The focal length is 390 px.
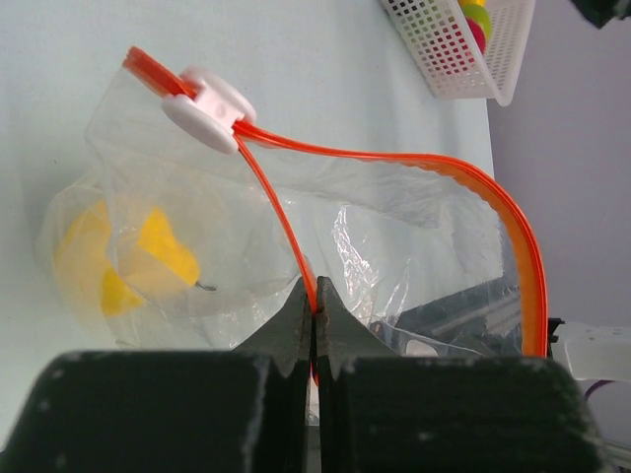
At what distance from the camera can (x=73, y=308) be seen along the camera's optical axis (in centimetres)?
24.8

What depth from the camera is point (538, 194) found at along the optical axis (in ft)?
2.495

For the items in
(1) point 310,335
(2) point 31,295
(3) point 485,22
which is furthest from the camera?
(3) point 485,22

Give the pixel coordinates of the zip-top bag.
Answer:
[414, 227]

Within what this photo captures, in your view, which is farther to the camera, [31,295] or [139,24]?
[139,24]

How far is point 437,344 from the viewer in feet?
1.712

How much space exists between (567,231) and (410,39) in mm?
482

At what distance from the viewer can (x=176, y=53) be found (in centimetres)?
31.0

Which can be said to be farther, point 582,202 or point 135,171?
point 582,202

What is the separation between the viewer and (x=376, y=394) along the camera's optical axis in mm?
32

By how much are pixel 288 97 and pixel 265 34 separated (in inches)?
2.43

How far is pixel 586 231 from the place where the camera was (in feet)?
2.320

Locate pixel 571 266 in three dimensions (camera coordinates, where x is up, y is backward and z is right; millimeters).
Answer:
(-64, -727, 500)

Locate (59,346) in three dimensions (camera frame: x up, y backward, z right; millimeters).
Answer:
(-72, -242, -161)

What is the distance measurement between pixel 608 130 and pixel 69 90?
0.814 m

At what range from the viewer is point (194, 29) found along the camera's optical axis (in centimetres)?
32.3

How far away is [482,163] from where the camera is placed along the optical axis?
0.727 meters

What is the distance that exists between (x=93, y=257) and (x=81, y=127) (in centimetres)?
8.8
